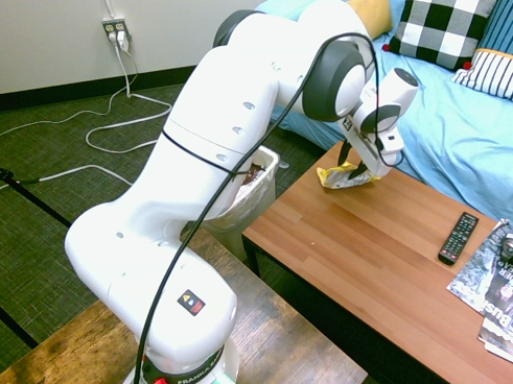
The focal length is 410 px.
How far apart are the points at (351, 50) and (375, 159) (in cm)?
54.6
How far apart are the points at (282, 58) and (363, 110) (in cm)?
39.9
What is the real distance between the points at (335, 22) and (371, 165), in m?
0.527
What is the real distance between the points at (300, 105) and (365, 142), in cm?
55.9
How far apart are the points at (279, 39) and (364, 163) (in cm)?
61.4
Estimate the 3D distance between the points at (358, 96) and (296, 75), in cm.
8.1
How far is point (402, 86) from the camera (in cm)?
88.1
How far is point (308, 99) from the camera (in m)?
0.488
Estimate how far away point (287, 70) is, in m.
0.490
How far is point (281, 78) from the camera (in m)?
0.497
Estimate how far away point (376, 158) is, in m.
1.014
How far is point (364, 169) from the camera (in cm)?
106.8
